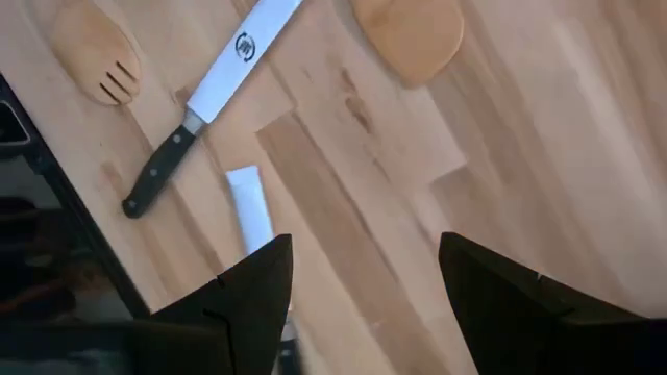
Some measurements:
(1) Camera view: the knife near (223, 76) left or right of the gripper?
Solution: left
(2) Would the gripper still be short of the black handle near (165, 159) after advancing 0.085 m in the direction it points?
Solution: yes
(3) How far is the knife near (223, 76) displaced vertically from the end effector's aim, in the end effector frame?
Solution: up 0.05 m
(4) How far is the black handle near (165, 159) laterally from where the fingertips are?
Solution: left 0.15 m
